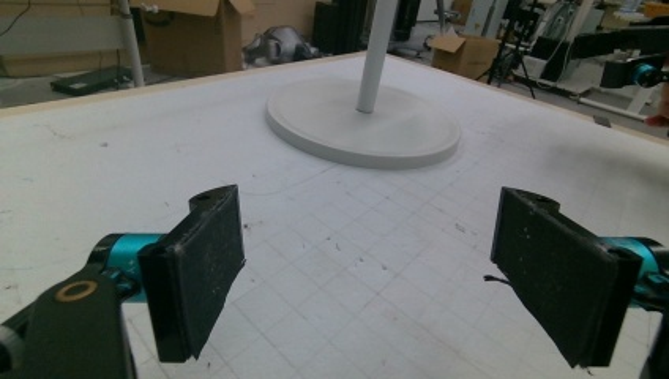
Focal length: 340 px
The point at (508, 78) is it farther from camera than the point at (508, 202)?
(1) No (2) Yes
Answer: (2)
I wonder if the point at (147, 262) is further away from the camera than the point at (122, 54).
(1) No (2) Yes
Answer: (1)
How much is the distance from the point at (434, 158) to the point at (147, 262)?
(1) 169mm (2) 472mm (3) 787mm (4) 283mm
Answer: (4)
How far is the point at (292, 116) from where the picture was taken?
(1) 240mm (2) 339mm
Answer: (2)
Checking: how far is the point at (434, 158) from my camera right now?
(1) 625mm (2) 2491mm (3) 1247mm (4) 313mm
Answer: (4)
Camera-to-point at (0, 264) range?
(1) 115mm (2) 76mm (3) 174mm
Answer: (3)
